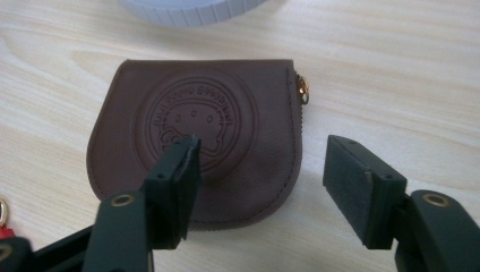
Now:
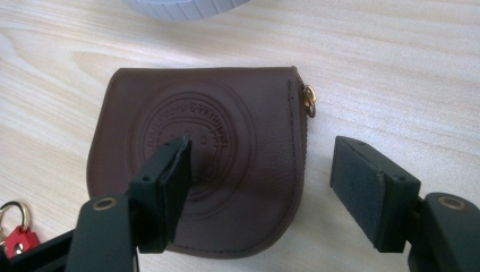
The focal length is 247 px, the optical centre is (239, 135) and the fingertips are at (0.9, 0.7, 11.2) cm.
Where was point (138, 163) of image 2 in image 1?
[144, 142]
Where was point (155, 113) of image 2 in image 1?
[163, 96]
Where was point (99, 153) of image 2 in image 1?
[101, 137]
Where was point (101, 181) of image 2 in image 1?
[103, 167]
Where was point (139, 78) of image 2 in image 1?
[145, 66]
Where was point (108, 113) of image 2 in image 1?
[113, 98]
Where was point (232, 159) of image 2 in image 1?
[236, 137]
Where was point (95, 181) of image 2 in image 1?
[96, 167]
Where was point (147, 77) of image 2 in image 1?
[152, 65]
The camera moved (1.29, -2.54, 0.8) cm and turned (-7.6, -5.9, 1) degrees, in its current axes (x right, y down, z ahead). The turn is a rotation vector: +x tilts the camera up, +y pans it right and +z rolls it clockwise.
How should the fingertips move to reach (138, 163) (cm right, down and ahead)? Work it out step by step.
In image 1: (144, 142)
Lens distortion: small
Corrected for the turn = (144, 142) rotated by (7.6, 5.9, -1) degrees = (172, 111)
Parallax in y = 111 - 163 = -52 px
Pixels from centre = 111 - 135 = -24 px
Depth = (focal length * move down - pixels from centre * move ahead) / parallax = (247 * (-2.54) - (-24) * 0.8) / (-52) = (-627.38 - (-19.2)) / (-52) = -608.18 / (-52) = 11.7 cm
Right of the camera = (x - centre x) * depth / focal length = (138 - 239) * 11.7 / 247 = -4.8 cm
Down from the camera = (y - centre y) * depth / focal length = (163 - 135) * 11.7 / 247 = 1.3 cm
From the fingertips = (right, down, depth) - fingertips = (-4.8, 1.3, 11.7) - (0.9, 0.7, 11.2) = (-5.7, 0.6, 0.5) cm
Between the fingers? no
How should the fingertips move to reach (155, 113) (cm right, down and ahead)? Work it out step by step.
In image 1: (163, 96)
Lens distortion: small
Corrected for the turn = (163, 96) rotated by (7.6, 5.9, -1) degrees = (187, 64)
Parallax in y = 64 - 113 = -49 px
Pixels from centre = 64 - 135 = -71 px
Depth = (focal length * move down - pixels from centre * move ahead) / parallax = (247 * (-2.54) - (-71) * 0.8) / (-49) = (-627.38 - (-56.8)) / (-49) = -570.58 / (-49) = 11.6 cm
Right of the camera = (x - centre x) * depth / focal length = (155 - 239) * 11.6 / 247 = -3.9 cm
Down from the camera = (y - centre y) * depth / focal length = (113 - 135) * 11.6 / 247 = -1.0 cm
From the fingertips = (right, down, depth) - fingertips = (-3.9, -1.0, 11.6) - (0.9, 0.7, 11.2) = (-4.8, -1.7, 0.4) cm
Between the fingers? maybe
